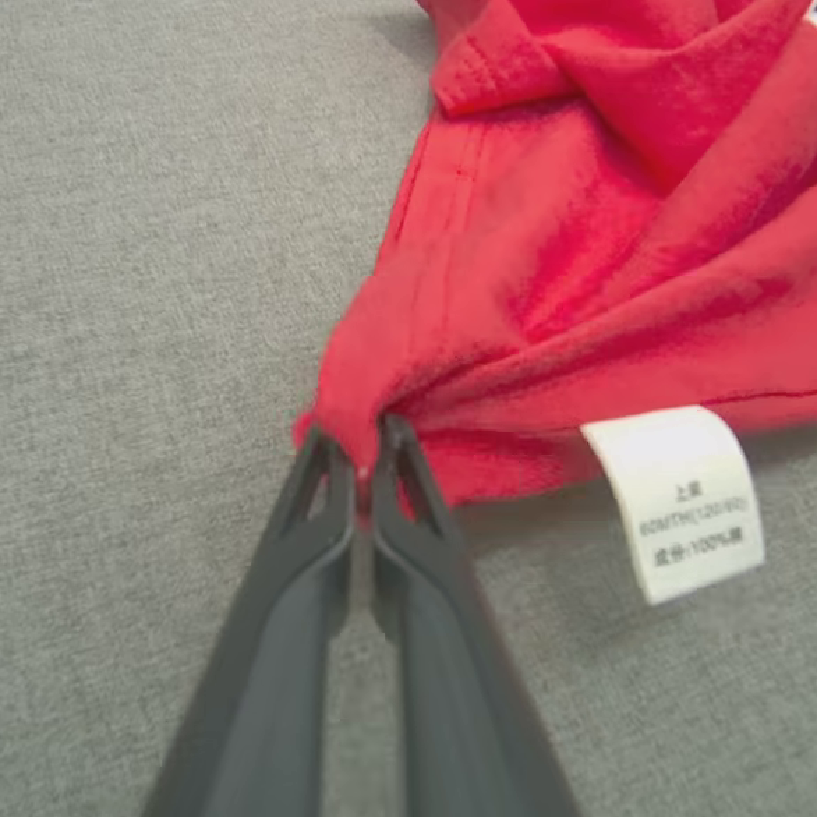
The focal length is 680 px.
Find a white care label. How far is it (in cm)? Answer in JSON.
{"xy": [676, 501], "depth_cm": 11.3}
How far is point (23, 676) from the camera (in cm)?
12.1
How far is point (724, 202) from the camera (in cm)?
17.3
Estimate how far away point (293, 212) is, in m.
0.191
